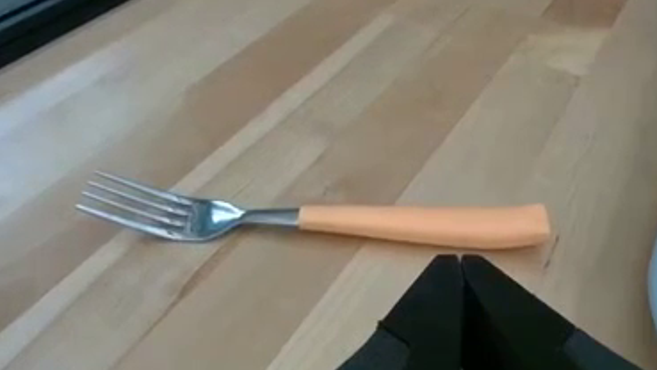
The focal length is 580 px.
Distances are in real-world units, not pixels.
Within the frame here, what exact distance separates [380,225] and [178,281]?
0.084 m

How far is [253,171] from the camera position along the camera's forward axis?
0.281 m

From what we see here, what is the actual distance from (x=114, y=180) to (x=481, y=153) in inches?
6.92

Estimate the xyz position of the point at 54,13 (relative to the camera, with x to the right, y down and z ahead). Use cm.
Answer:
(-16.2, -10.3, 36.5)

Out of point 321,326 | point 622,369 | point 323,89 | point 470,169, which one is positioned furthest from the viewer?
point 323,89

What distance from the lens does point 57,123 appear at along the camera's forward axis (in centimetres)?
30.3

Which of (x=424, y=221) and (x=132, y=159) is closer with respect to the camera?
(x=424, y=221)

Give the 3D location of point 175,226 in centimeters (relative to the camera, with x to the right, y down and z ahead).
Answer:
(-6.4, 1.8, 25.5)

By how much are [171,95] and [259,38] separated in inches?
2.82

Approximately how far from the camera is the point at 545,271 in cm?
23.7

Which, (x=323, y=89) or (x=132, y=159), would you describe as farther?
(x=323, y=89)

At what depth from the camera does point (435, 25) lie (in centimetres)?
37.7

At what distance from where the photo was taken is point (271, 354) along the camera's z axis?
0.213 metres

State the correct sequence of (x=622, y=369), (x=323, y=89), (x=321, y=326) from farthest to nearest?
1. (x=323, y=89)
2. (x=321, y=326)
3. (x=622, y=369)

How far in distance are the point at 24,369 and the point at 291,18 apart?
254 millimetres

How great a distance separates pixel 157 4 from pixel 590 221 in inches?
11.73

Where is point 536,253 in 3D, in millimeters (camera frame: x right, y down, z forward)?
(92, 30, 244)

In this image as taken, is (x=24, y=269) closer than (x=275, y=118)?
Yes

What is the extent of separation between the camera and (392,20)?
1.251ft

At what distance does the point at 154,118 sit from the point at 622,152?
246mm

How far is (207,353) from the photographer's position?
0.702 ft

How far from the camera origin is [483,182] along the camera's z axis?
0.275 meters

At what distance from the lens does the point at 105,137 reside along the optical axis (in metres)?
0.296
